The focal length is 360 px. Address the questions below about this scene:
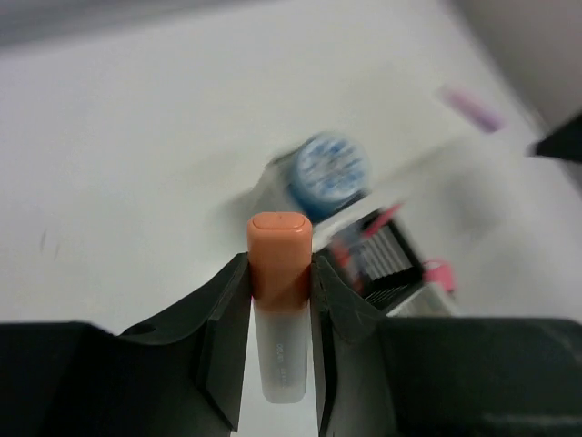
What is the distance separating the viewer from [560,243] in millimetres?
567

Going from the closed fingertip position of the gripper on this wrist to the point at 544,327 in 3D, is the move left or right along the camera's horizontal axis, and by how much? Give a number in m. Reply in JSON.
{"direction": "right", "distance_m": 0.030}

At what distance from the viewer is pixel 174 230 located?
390 millimetres

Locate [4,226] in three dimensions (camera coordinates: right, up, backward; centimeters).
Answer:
(-28.1, -0.7, -34.2)

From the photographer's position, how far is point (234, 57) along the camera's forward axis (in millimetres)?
484

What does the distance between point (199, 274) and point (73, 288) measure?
0.12m

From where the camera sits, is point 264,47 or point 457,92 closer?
point 264,47

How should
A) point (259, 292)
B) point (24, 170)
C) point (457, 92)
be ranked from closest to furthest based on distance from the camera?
point (259, 292)
point (24, 170)
point (457, 92)

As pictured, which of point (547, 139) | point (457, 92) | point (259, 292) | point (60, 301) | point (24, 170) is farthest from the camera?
point (457, 92)

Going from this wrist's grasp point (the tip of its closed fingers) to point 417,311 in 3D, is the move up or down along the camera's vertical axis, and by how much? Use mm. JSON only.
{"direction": "down", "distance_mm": 79}

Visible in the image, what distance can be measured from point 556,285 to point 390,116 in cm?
36.2

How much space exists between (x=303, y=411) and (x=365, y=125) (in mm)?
380

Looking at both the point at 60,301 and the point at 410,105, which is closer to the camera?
the point at 60,301

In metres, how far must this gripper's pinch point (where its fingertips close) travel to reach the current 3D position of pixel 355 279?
0.24

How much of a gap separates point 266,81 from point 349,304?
0.45 m

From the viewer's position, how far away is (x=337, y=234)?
318 millimetres

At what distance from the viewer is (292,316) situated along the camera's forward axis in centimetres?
14.7

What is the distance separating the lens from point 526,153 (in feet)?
2.00

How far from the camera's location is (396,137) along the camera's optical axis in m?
0.53

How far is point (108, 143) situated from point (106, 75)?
91 mm

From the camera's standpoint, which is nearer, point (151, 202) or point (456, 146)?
point (151, 202)

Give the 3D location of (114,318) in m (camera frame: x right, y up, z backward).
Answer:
(-0.177, -0.097, -0.346)

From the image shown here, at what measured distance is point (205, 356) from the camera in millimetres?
69

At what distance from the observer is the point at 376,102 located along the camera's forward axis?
538mm

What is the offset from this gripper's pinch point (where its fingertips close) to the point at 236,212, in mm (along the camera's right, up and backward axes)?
(-61, 26, -269)

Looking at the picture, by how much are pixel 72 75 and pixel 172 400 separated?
0.47 m

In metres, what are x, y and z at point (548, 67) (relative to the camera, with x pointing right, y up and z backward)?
(0.480, 0.285, -0.666)
